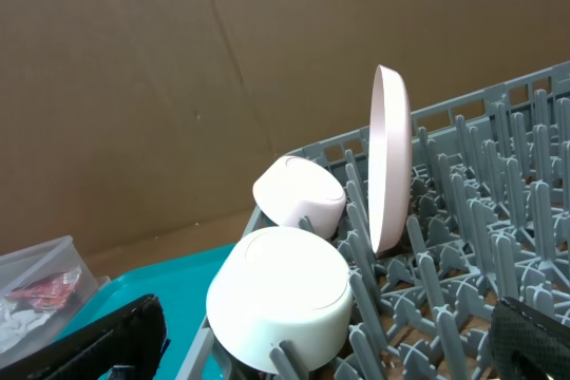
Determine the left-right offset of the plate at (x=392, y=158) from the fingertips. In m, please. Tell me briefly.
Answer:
0.05 m right, more or less.
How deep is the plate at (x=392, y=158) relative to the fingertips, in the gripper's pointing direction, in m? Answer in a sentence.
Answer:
That'd be 0.18 m.
